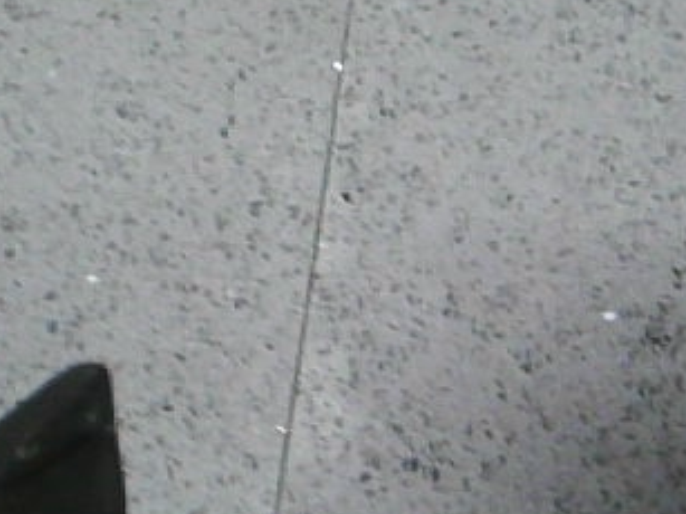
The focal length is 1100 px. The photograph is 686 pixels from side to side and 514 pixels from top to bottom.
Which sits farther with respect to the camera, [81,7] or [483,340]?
[81,7]

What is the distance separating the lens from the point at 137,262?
0.935ft

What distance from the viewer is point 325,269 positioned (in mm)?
275

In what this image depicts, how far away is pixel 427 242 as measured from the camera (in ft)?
0.892

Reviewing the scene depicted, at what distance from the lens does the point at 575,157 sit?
0.887ft

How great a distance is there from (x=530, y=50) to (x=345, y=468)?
114 millimetres

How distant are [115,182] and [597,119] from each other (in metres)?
0.125

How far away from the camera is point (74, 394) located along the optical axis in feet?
0.359

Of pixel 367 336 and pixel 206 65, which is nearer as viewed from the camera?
pixel 367 336

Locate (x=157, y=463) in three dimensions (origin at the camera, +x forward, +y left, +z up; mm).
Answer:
(270, 42, -47)

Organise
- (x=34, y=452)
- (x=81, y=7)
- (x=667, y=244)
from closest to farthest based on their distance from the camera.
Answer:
1. (x=34, y=452)
2. (x=667, y=244)
3. (x=81, y=7)

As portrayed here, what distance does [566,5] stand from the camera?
282mm

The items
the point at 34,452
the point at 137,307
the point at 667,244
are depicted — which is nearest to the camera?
the point at 34,452

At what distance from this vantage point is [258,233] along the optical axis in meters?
0.281

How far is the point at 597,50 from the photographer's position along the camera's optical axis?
0.277 meters

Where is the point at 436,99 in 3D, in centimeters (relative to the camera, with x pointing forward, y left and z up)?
(28.2, -2.4, 4.1)

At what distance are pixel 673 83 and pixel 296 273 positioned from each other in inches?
4.20

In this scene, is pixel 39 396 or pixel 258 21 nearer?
pixel 39 396

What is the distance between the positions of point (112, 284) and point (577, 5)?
13.9cm

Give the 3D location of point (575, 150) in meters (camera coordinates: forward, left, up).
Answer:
(0.271, -0.058, 0.026)

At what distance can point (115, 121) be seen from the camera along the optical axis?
29.7 centimetres

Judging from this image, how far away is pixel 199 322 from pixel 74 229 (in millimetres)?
43
